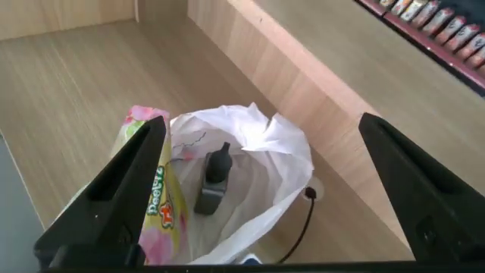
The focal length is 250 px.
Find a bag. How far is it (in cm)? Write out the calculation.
Location: (267, 136)
Endpoints: (241, 106), (243, 249)
Size in the image = sqrt((243 - 241)^2 + (249 - 106)^2) = 143 px
Physical size ≈ 19.9 cm
Distance from the camera = focal length * physical size / size in the image = 250 * 19.9 / 143 = 34.8 cm
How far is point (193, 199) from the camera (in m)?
0.41
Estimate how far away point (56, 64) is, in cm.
48.9
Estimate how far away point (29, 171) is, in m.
0.37
